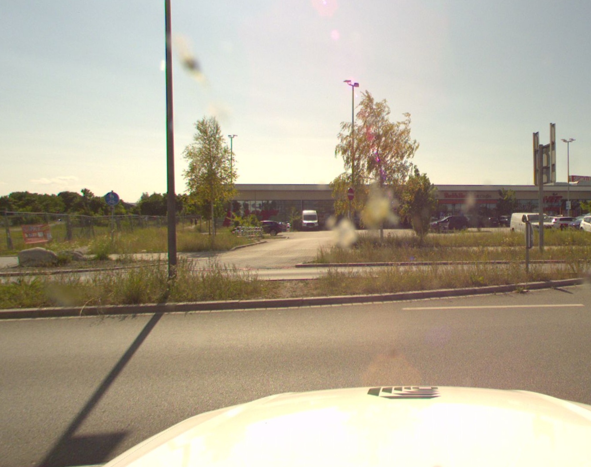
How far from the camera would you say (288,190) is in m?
63.5

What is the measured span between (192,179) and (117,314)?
1635 centimetres

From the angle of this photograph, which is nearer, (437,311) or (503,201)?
(437,311)

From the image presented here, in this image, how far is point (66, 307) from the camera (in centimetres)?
791

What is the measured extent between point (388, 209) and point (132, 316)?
15163mm

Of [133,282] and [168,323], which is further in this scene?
[133,282]

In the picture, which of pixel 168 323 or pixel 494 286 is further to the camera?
pixel 494 286

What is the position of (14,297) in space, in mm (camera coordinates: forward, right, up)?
(8923, -4693, -1090)

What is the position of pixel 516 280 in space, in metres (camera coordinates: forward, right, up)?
(7.96, 4.44, -0.95)

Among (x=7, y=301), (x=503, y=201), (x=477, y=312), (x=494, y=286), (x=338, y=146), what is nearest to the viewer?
(x=477, y=312)

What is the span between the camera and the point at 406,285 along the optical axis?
7.96 meters

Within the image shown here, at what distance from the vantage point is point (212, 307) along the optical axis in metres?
7.65

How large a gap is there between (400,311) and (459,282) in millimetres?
2035

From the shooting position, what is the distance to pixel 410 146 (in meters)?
21.6

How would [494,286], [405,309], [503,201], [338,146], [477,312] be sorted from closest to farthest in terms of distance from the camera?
[477,312], [405,309], [494,286], [338,146], [503,201]

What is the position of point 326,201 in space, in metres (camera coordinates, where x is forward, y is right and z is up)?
(67.42, 5.17, 4.93)

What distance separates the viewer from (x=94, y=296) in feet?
27.6

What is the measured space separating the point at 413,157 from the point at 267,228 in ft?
85.0

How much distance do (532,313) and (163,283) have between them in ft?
20.2

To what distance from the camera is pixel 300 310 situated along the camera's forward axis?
7.15 meters

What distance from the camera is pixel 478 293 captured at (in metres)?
7.67

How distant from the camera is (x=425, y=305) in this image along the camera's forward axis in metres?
6.89

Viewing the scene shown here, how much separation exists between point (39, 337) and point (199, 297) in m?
2.16
